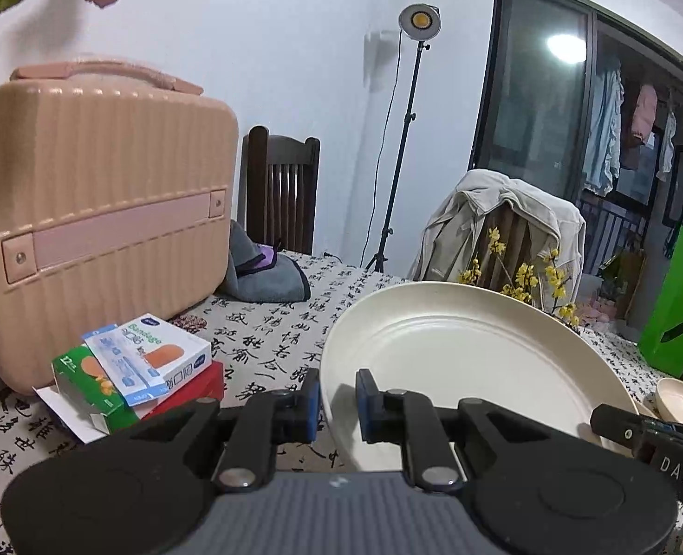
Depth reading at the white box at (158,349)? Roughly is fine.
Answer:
Approximately 0.23 metres
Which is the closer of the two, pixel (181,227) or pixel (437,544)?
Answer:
Pixel (437,544)
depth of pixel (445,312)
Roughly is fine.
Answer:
Approximately 0.24 metres
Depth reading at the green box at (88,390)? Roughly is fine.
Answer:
Approximately 0.17 metres
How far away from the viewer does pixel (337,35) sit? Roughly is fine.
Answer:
Approximately 1.07 metres
